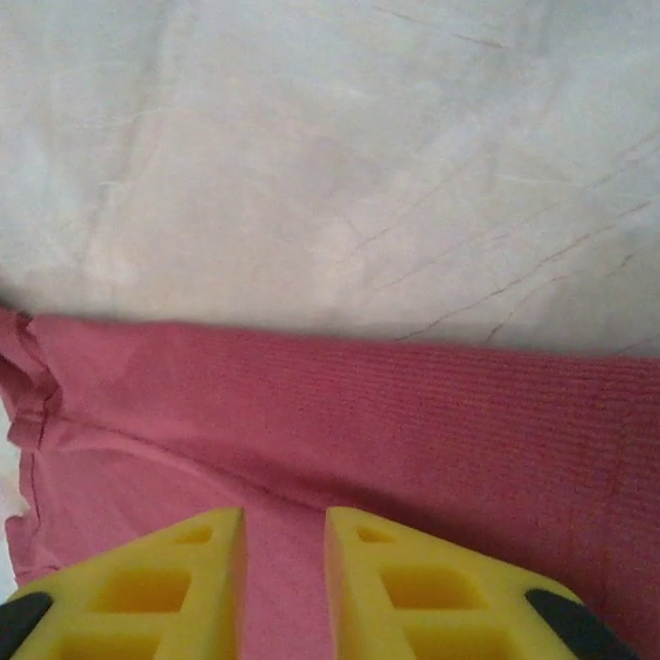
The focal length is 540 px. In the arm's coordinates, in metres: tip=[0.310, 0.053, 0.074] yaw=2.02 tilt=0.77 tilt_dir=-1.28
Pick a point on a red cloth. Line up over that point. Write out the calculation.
Red cloth: pixel (571, 468)
Going straight down, the gripper lands at: (433, 425)
Gap right in the picture ~ 0.030 m
Gap up in the picture ~ 0.002 m
Picture right, in the arm's axes = (cos(yaw), sin(yaw)) = (cos(2.02), sin(2.02)) = (-0.434, 0.901)
Picture up, in the arm's axes = (-sin(yaw), cos(yaw)) = (-0.901, -0.434)
Move = gap right * picture right + gap up * picture up = 0.030 * (-0.434, 0.901) + 0.002 * (-0.901, -0.434) = (-0.015, 0.026) m
New position = tip + move = (0.310, 0.053) + (-0.015, 0.026) = (0.295, 0.079) m
Length of the move = sqrt((-0.015)**2 + 0.026**2) = 0.030 m
Lined up to begin with (within 0.02 m)? 0.030 >= 0.02, so no
